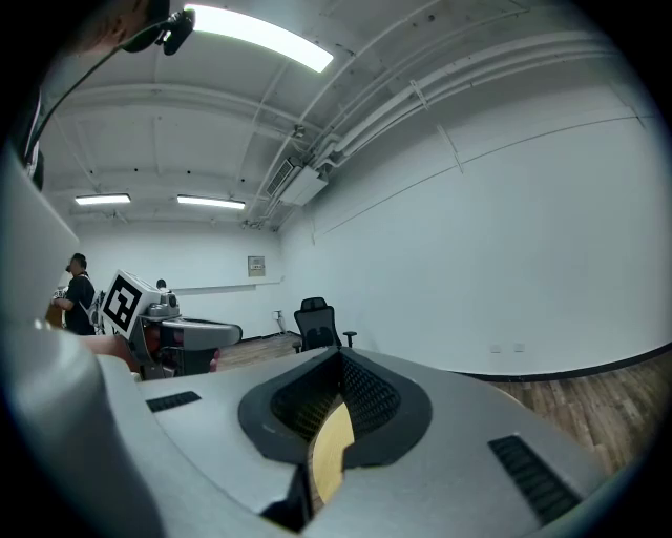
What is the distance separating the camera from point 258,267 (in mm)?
3942

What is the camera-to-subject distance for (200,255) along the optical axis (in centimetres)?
304.5

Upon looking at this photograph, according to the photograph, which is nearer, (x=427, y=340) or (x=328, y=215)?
(x=427, y=340)

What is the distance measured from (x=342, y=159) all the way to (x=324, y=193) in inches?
39.17

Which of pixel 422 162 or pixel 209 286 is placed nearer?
pixel 422 162

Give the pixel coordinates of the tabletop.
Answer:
(332,453)

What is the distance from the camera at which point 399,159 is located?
1660 mm

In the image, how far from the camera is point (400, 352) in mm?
1747

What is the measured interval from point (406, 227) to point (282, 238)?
11.322 feet

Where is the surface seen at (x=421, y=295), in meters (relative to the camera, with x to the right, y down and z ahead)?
(0.874, 0.252, 1.566)

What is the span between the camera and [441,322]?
4.606ft

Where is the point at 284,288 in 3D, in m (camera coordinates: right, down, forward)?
(-1.504, 0.447, 4.168)

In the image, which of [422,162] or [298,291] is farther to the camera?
[298,291]

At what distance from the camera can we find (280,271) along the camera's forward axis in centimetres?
428.9

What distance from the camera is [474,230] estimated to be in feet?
3.800

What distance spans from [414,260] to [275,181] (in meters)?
2.362

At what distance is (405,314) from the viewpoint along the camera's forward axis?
5.600 feet

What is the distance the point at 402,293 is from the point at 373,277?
0.448 metres

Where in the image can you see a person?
(77,294)
